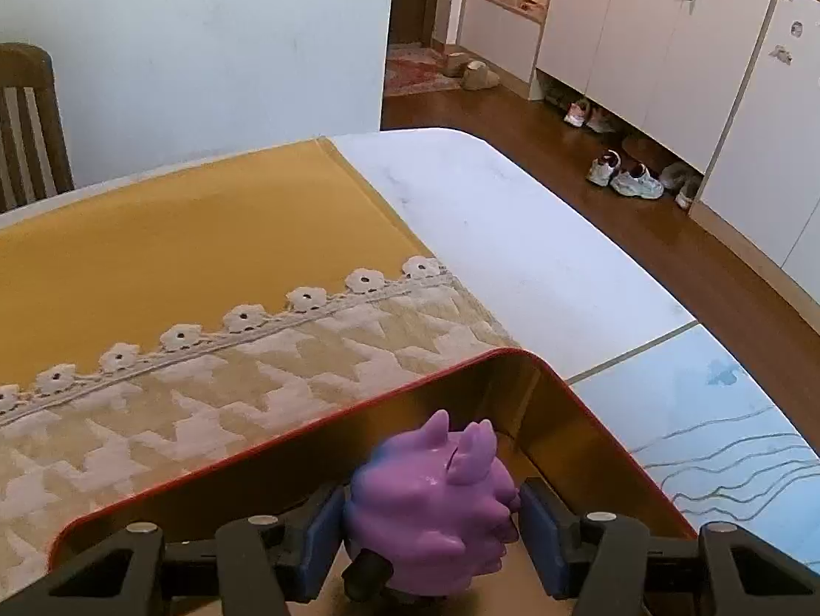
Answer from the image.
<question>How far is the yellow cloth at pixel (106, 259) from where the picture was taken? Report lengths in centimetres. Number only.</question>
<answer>28.7</answer>
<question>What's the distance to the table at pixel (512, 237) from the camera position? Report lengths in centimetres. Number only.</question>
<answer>35.2</answer>
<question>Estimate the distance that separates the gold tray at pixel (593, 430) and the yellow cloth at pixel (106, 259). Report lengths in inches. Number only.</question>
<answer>11.2</answer>
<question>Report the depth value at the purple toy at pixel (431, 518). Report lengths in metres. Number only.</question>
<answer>0.126</answer>
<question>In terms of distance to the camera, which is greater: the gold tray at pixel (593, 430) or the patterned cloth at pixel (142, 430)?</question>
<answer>patterned cloth</answer>
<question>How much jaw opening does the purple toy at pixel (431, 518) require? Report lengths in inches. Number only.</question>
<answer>1.8</answer>
